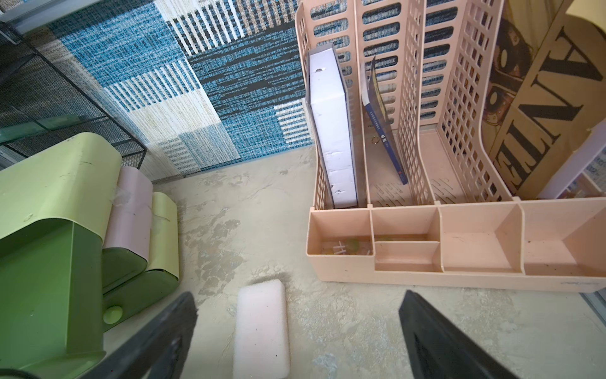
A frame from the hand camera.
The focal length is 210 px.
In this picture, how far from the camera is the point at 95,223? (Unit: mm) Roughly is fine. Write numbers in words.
Two hundred eighty-one millimetres.
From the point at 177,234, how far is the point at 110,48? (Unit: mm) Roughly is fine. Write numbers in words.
Three hundred seventy-five millimetres.
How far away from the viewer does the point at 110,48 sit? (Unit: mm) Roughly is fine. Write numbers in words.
Four hundred twenty-eight millimetres.
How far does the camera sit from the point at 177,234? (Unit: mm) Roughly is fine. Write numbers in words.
Four hundred fifty-three millimetres.
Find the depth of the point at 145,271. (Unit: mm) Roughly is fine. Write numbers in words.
Three hundred forty millimetres.
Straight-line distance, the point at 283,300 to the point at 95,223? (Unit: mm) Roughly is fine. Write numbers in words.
Two hundred seventy-three millimetres.
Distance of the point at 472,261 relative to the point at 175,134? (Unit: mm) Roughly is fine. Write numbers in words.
Six hundred sixty-three millimetres.
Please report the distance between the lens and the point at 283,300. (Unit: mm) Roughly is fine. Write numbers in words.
Three hundred seventeen millimetres.
